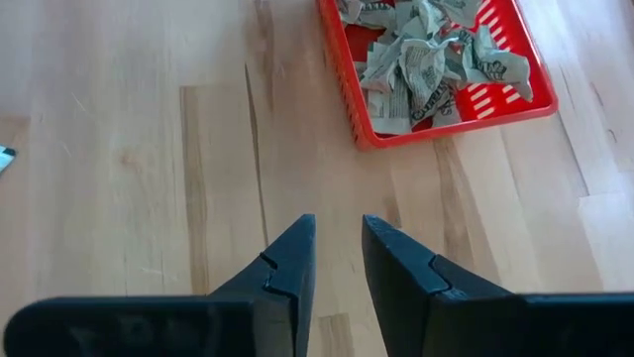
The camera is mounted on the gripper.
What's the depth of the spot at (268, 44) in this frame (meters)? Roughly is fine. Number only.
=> 0.23
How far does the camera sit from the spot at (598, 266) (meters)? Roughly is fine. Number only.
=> 0.22
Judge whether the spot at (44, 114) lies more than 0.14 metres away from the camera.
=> Yes.
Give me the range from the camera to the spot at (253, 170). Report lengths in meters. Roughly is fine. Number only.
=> 0.20
